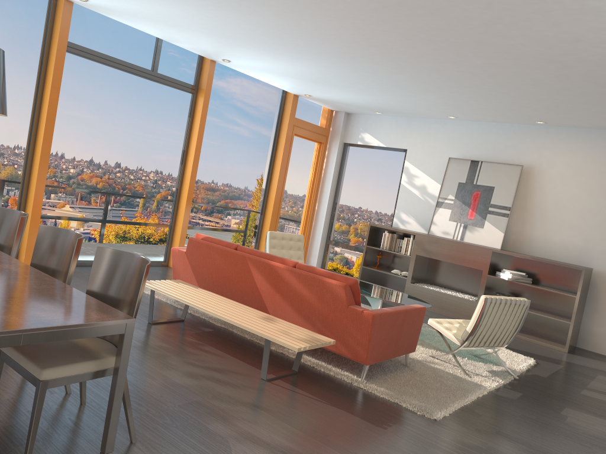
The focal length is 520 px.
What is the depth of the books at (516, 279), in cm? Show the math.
Opposite edges: (496, 275), (531, 281)
Actual size ≈ 52.1 cm
Size in pixels = √((531 - 496)² + (281 - 275)²) = 36 px
Distance = focal length × actual size / size in pixels = 520 × 52.1 / 36 = 752.6 cm
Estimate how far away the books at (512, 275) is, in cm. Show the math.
Opposite edges: (500, 272), (528, 277)
Actual size ≈ 41.7 cm
Size in pixels = √((528 - 500)² + (277 - 272)²) = 28 px
Distance = focal length × actual size / size in pixels = 520 × 41.7 / 28 = 774.4 cm
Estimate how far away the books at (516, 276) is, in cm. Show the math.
Opposite edges: (495, 272), (531, 279)
Actual size ≈ 53.9 cm
Size in pixels = √((531 - 495)² + (279 - 272)²) = 37 px
Distance = focal length × actual size / size in pixels = 520 × 53.9 / 37 = 757.5 cm
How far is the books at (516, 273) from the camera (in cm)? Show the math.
Opposite edges: (501, 270), (527, 275)
Actual size ≈ 39.0 cm
Size in pixels = √((527 - 501)² + (275 - 270)²) = 26 px
Distance = focal length × actual size / size in pixels = 520 × 39.0 / 26 = 780.0 cm
